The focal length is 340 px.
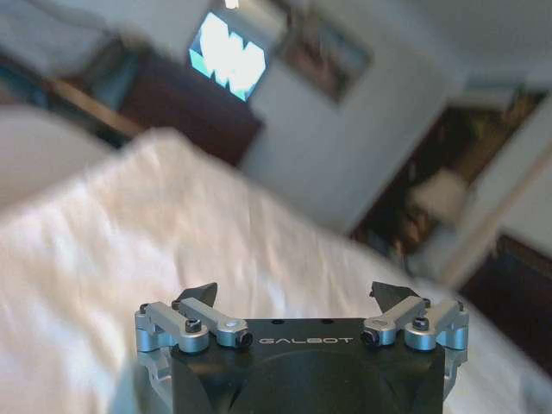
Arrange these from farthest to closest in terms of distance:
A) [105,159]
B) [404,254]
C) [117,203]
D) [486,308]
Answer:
[404,254] → [486,308] → [105,159] → [117,203]

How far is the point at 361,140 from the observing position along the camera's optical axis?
12.363 ft

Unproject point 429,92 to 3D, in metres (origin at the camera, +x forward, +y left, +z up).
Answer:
(3.675, -1.653, 1.295)

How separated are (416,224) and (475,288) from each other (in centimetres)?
65.8

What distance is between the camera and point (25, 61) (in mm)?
2472

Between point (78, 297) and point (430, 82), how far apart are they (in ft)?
13.145

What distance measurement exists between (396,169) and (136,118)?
2.778 m

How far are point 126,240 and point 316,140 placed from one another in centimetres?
326.1

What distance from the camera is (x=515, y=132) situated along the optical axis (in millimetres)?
2650

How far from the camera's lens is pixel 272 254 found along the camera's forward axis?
105.8 cm

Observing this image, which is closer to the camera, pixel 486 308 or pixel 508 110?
pixel 486 308

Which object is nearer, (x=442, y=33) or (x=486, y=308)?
(x=486, y=308)

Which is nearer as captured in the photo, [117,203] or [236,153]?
[117,203]

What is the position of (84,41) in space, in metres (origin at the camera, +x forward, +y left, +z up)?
(2.526, 1.440, 1.273)

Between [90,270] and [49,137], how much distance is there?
0.988m

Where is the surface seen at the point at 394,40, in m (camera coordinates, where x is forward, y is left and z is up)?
(3.444, -1.199, 1.752)

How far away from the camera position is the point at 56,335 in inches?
15.71

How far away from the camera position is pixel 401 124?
376.0 centimetres

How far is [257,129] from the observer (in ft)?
10.238

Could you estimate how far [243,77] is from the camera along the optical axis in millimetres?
3366

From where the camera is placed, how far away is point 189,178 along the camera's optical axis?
1.221 meters

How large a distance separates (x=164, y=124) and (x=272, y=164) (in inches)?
48.37

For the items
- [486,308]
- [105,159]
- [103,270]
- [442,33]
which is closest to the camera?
[103,270]
